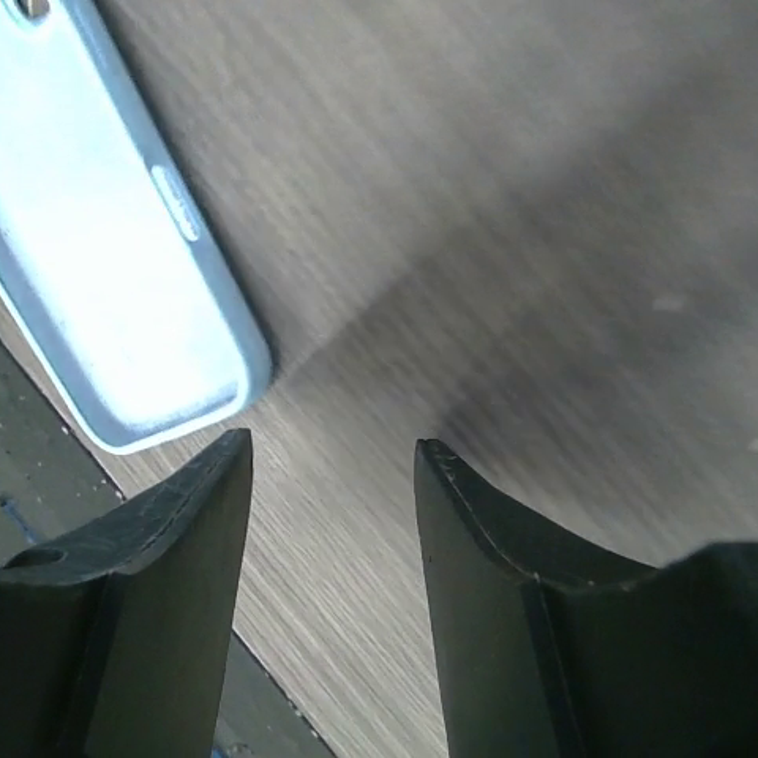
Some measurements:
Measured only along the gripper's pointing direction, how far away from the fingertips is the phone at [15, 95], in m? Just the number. 0.086
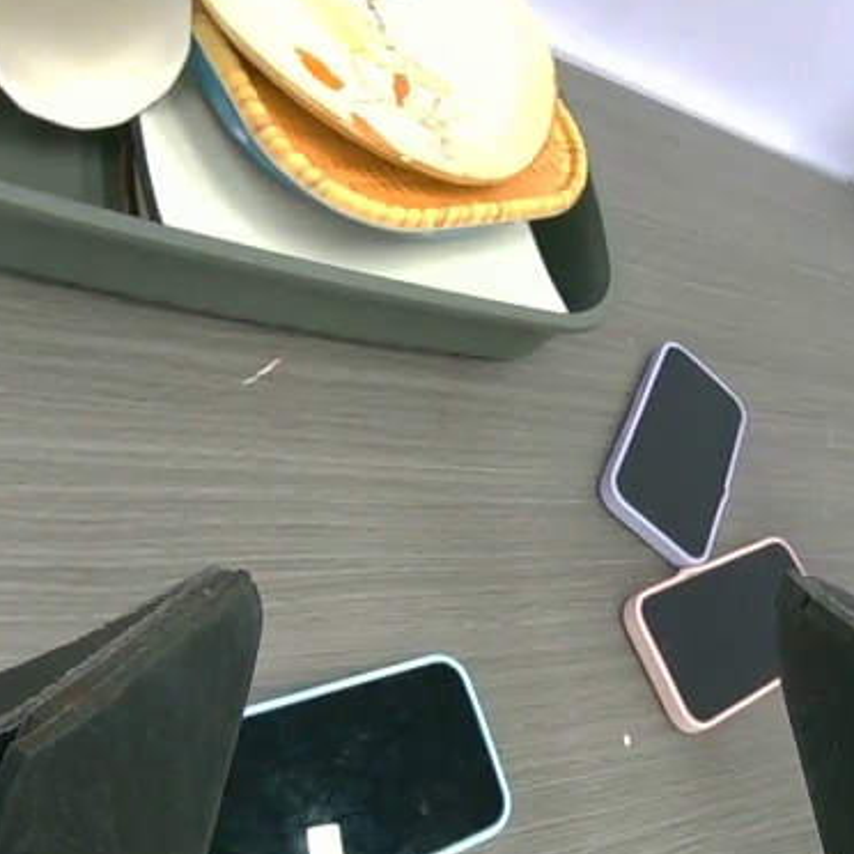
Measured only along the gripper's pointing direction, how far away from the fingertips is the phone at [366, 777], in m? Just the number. 0.051
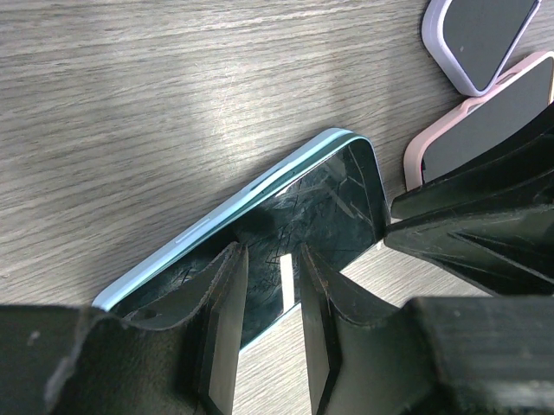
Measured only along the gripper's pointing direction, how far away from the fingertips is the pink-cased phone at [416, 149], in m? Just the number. 0.073
